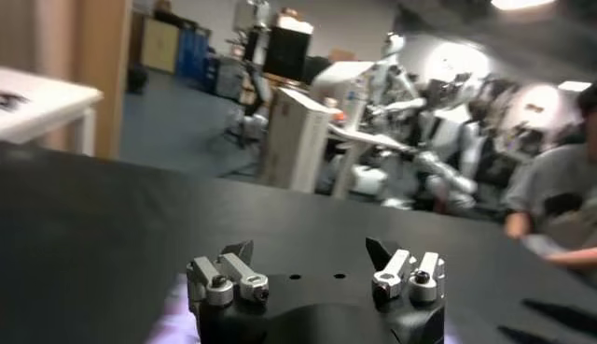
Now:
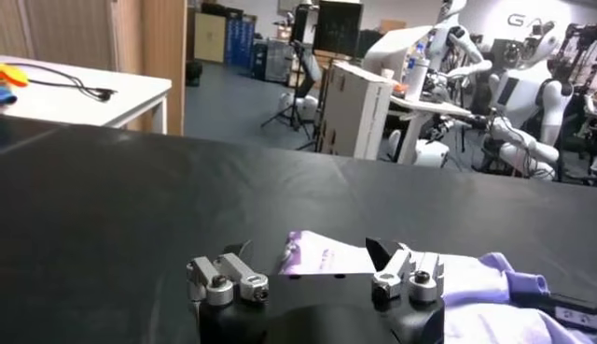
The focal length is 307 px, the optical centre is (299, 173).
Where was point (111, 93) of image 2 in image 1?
[18, 99]
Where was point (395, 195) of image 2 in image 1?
[312, 230]
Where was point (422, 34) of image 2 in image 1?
[365, 68]
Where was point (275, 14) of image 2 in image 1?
[231, 30]
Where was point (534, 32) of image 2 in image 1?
[457, 79]
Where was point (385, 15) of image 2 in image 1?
[336, 45]
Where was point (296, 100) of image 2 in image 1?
[244, 118]
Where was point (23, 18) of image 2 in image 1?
out of view
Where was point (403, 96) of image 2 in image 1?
[342, 126]
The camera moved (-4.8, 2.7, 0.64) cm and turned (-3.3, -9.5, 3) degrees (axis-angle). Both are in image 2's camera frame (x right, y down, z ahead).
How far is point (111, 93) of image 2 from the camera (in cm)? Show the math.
In image 1: (18, 99)
Lens distortion: small
Corrected for the turn = (18, 99) rotated by (3.3, 9.5, -3) degrees = (94, 102)
Parallax in x = 94 - 111 = -17 px
Pixels from centre = 94 - 299 = -205 px
Depth = (focal length * move right - pixels from centre * move ahead) / parallax = (307 * (-4.8) - (-205) * 0.64) / (-17) = (-1473.6 - (-131.2)) / (-17) = -1342.4 / (-17) = 79.0 cm
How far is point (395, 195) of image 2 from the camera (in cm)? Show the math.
In image 1: (312, 230)
Lens distortion: small
Corrected for the turn = (312, 230) rotated by (3.3, 9.5, -3) degrees = (366, 211)
Parallax in x = 366 - 395 = -29 px
Pixels from centre = 366 - 299 = 67 px
Depth = (focal length * move right - pixels from centre * move ahead) / parallax = (307 * (-4.8) - 67 * 0.64) / (-29) = (-1473.6 - 42.88) / (-29) = -1516.48 / (-29) = 52.3 cm
